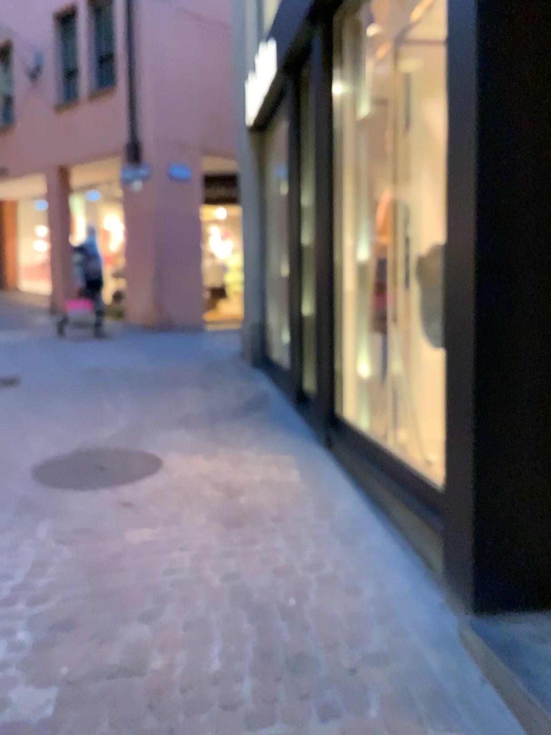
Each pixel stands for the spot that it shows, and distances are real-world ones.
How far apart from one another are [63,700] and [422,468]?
5.84 ft

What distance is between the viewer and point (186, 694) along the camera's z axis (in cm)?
210

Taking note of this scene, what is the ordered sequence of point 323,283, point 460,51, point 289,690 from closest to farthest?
point 289,690 → point 460,51 → point 323,283

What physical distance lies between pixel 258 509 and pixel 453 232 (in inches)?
69.0

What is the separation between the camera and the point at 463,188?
223 centimetres

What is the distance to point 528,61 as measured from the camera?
220cm

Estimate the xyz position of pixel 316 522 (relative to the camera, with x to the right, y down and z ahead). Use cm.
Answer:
(18, 69, 331)

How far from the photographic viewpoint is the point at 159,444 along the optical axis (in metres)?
4.72

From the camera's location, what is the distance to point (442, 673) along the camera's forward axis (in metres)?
2.16

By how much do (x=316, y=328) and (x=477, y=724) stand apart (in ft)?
9.51

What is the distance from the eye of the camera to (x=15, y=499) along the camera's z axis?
373 cm

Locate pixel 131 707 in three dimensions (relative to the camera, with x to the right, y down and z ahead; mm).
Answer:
(-393, 930, 2056)

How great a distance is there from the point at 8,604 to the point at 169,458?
5.93 ft

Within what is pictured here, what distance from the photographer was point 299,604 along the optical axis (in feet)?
8.42

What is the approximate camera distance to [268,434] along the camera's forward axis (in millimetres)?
4872

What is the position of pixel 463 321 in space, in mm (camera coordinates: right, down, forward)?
(575, -142, 2263)

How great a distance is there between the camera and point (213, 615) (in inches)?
99.1

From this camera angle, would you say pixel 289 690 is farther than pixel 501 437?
No

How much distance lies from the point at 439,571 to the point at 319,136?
2.70 meters

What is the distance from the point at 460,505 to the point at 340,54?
284cm

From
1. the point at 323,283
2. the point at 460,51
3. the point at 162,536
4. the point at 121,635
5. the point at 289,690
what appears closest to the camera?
the point at 289,690

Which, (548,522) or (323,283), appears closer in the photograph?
(548,522)
